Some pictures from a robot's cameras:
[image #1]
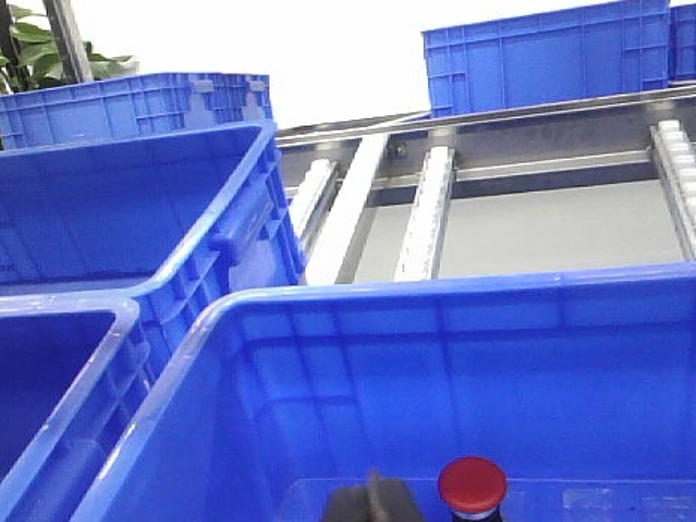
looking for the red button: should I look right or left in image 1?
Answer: right
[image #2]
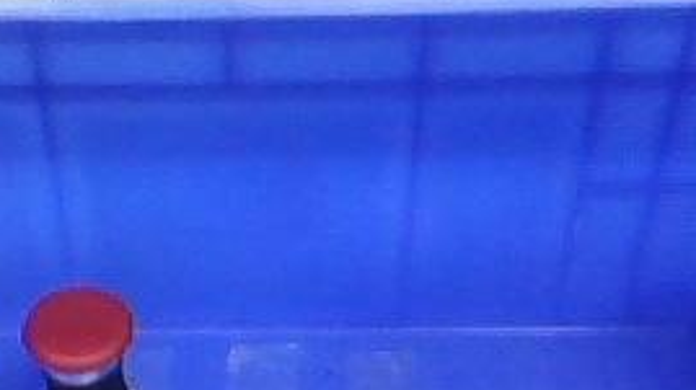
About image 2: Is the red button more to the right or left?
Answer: left
